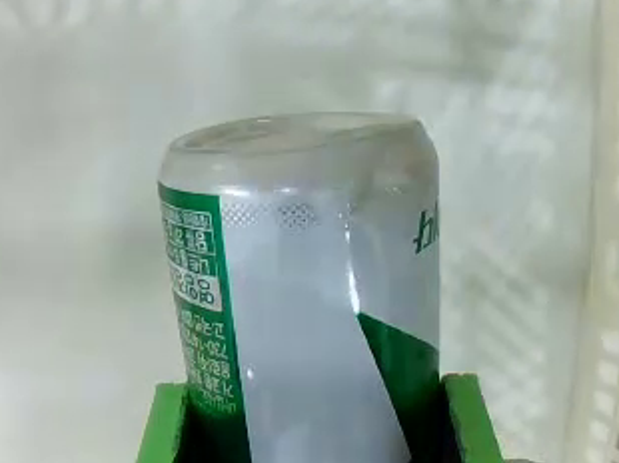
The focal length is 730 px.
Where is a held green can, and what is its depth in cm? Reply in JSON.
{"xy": [312, 414], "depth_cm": 12.0}
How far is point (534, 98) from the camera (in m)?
0.21
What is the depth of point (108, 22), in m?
0.20
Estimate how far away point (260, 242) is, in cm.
11.4
